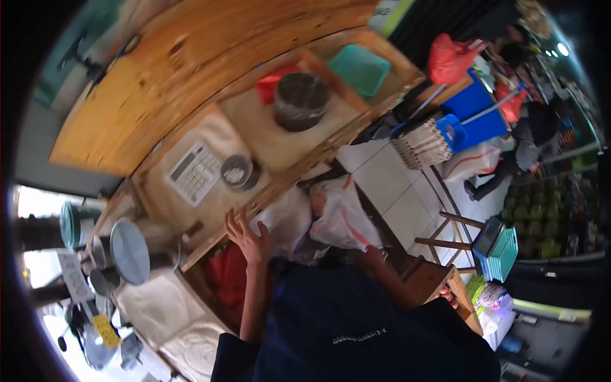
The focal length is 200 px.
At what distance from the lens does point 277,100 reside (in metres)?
0.572

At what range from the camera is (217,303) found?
0.587 m

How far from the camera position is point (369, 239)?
78.6cm

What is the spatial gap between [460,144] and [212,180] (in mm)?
1565

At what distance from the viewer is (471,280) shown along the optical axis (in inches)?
53.04

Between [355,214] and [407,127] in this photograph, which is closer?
[355,214]

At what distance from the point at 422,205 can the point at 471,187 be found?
69.1 centimetres

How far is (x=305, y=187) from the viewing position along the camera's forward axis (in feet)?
4.382

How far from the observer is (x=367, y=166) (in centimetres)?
197.1

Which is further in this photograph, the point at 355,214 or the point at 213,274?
the point at 355,214

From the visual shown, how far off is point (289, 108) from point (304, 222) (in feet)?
2.472

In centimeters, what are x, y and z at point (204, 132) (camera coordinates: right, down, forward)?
(-37.7, -23.0, 57.8)

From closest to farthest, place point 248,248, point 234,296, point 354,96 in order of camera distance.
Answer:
point 248,248, point 234,296, point 354,96

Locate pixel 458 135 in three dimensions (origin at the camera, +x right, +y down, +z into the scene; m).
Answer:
(1.069, -0.463, 1.083)

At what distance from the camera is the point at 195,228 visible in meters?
0.563

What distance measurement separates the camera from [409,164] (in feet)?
4.911

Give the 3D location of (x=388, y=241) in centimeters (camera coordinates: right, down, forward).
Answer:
(59.6, 34.0, 143.9)

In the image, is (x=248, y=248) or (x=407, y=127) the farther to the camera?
(x=407, y=127)

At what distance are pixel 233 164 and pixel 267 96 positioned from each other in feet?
1.043

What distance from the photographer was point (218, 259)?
28.74 inches

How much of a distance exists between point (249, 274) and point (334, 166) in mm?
1060

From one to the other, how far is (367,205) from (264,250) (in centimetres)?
109.9

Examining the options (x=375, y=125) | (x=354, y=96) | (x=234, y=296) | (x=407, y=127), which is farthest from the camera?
(x=407, y=127)
